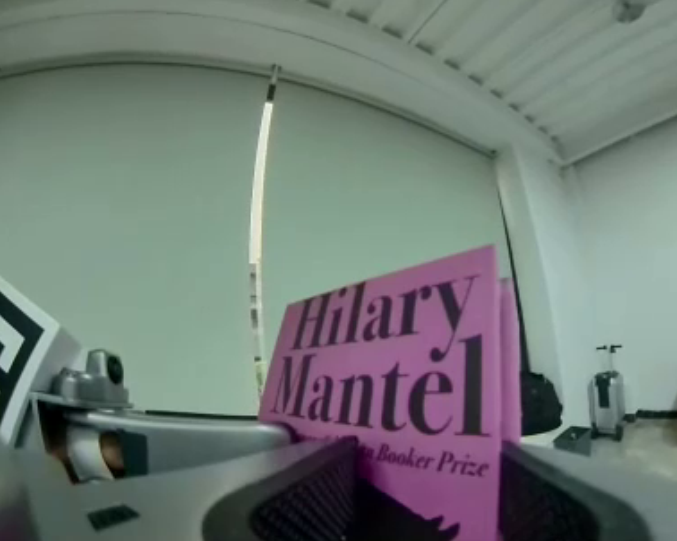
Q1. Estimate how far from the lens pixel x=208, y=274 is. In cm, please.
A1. 105.5 centimetres

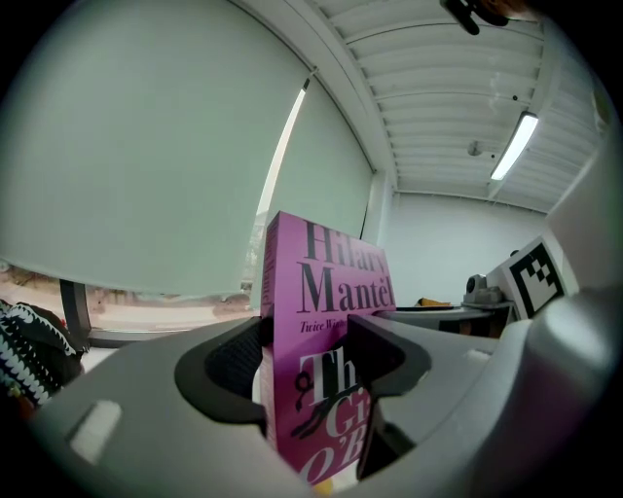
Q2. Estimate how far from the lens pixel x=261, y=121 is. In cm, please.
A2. 63.4 centimetres

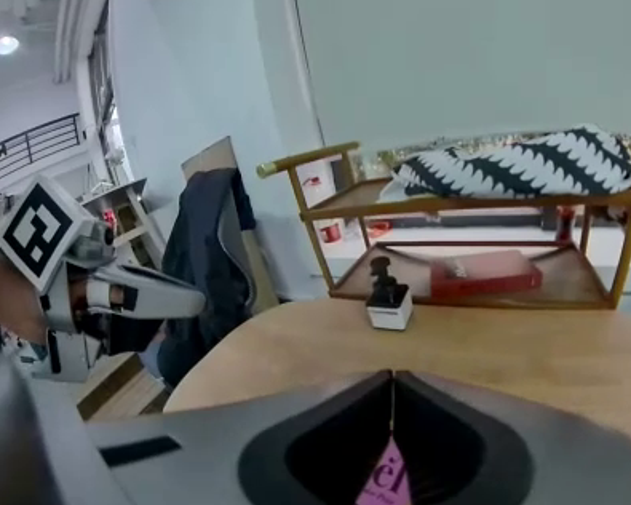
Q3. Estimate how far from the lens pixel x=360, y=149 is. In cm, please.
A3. 91.3 centimetres

